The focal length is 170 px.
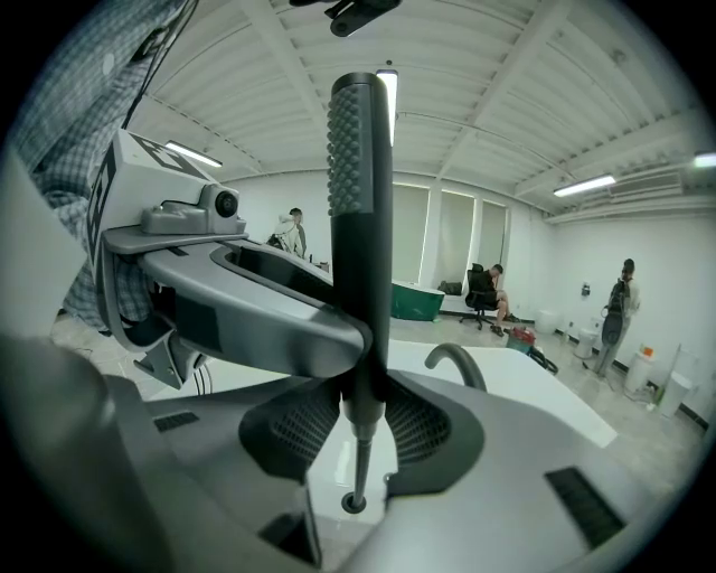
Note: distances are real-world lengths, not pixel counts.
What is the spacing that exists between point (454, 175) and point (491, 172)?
72.6cm

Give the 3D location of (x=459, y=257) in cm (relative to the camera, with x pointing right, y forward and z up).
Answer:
(206.9, 322.3, 58.4)

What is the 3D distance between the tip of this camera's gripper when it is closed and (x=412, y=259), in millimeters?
3506

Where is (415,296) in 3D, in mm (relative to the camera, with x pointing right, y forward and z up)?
(918, 2741, -174)

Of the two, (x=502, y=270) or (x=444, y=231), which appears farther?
(x=444, y=231)

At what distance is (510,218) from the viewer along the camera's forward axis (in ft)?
9.274

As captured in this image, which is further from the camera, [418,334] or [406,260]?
[406,260]

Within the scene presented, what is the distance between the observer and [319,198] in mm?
3306

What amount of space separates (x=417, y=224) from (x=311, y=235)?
224.9 centimetres

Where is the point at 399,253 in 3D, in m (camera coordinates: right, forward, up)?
(0.809, 3.399, 0.668)

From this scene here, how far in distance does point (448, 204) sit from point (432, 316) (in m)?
2.304

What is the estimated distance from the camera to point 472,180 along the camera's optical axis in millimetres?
2619

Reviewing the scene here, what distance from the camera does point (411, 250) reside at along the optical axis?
3357 millimetres

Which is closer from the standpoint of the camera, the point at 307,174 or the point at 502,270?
the point at 502,270

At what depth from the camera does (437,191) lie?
3028mm

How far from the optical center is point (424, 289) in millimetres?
2824

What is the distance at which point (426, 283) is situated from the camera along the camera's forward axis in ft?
11.246

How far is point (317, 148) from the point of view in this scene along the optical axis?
264.3 cm

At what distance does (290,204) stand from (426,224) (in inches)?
117.65

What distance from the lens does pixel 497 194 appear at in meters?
2.813

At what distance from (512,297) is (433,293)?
228.2 cm

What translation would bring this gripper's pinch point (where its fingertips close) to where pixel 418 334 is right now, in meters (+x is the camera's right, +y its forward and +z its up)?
(0.886, 2.314, -0.682)

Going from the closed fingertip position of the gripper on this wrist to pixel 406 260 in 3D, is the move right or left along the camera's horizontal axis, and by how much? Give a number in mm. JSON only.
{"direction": "right", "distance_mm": 959}

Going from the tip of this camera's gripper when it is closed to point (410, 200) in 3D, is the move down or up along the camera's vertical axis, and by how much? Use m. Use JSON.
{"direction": "up", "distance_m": 1.795}

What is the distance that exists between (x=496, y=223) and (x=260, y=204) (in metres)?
5.427
